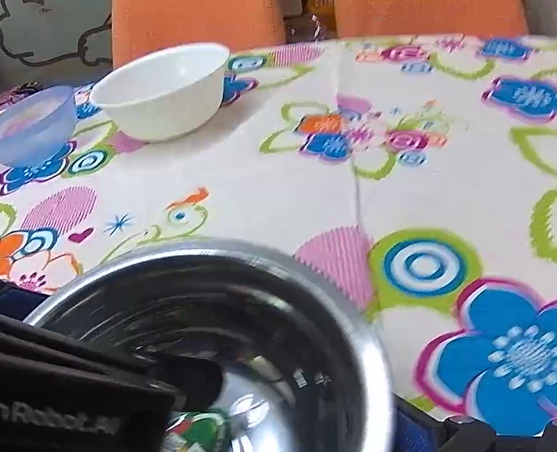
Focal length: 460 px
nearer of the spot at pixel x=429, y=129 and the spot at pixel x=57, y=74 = The spot at pixel x=429, y=129
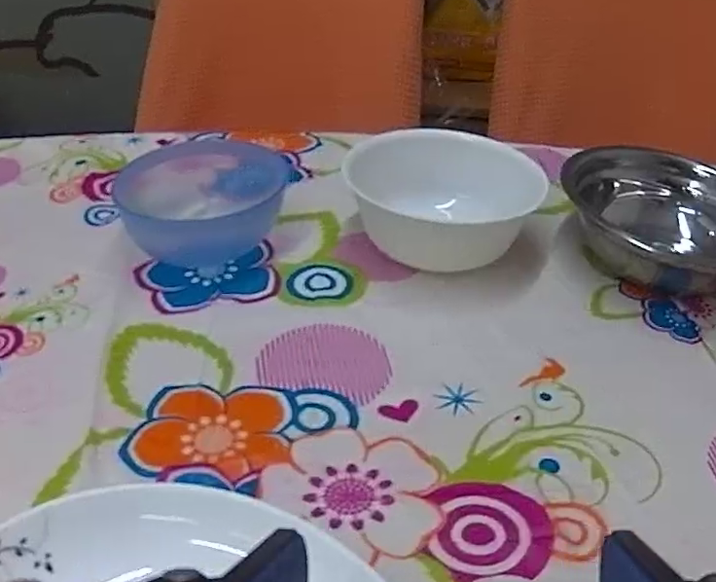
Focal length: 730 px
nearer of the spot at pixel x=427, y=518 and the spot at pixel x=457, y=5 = The spot at pixel x=427, y=518
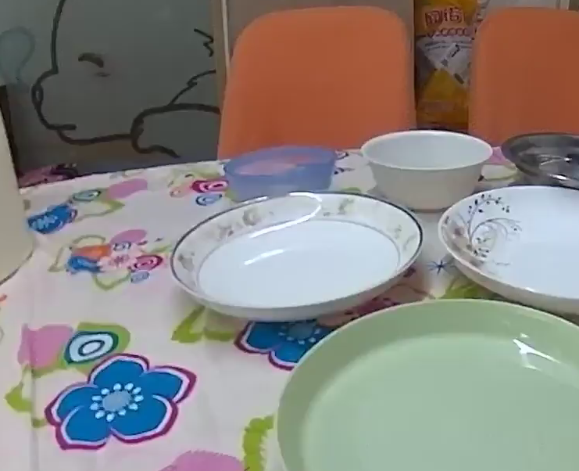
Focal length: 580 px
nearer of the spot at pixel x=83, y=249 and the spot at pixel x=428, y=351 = The spot at pixel x=428, y=351
